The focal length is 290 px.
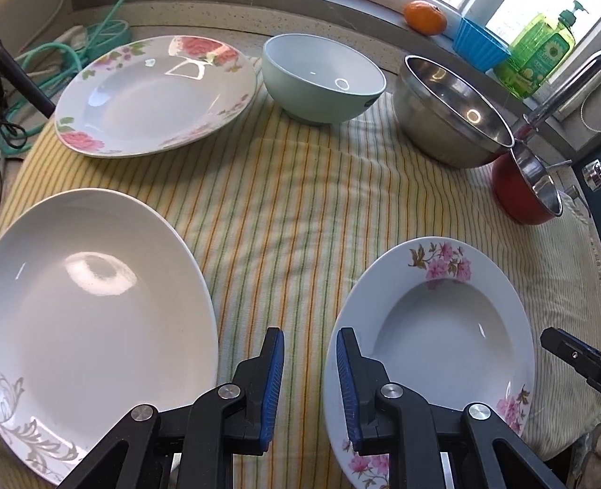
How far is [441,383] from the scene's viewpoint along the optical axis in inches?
6.93

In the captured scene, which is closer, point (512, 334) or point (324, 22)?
point (512, 334)

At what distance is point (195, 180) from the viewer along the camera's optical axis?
0.649ft

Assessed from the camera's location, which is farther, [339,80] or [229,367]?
[339,80]

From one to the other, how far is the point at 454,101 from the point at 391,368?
0.30 m

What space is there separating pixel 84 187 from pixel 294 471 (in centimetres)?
24.7

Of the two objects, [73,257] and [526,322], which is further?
[526,322]

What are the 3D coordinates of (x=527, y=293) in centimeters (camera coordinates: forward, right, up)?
(24.9, 25.5, -5.1)

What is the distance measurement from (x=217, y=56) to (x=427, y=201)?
0.24 metres

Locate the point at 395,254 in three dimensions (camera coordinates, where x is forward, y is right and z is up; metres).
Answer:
(0.182, 0.061, -0.006)

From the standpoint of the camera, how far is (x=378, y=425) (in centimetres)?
6.4

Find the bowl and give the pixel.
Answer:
(323, 79)

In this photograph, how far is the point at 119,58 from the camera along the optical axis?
0.20 meters

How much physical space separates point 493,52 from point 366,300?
494 mm

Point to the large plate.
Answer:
(89,305)

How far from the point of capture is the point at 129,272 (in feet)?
0.53

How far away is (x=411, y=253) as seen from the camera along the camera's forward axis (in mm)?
187

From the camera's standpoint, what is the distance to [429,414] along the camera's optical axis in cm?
6.3

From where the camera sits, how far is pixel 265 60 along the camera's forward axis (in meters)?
0.19
